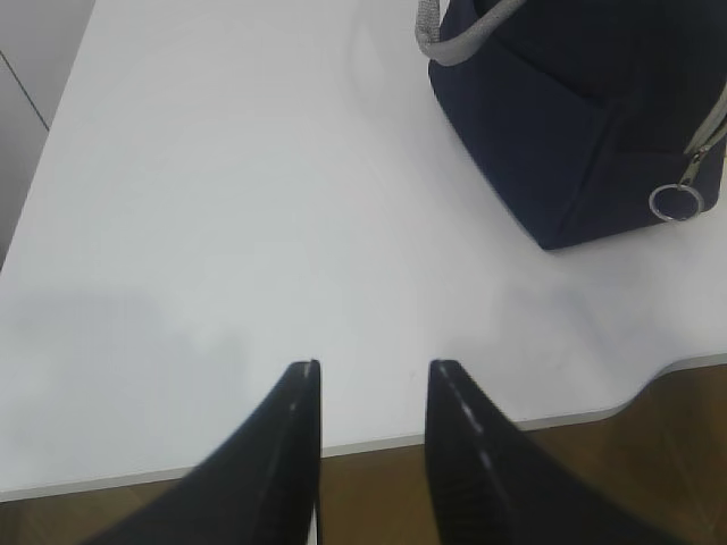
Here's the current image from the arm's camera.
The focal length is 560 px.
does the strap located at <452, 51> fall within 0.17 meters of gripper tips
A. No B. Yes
A. No

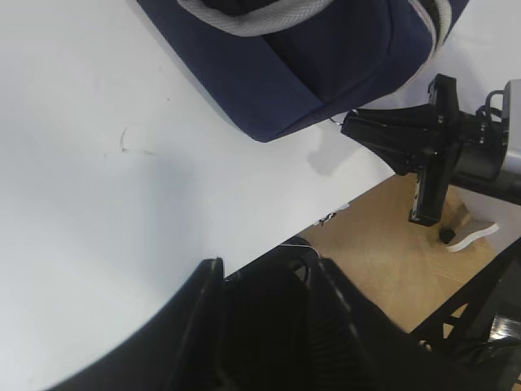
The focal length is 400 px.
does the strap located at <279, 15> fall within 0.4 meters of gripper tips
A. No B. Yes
B. Yes

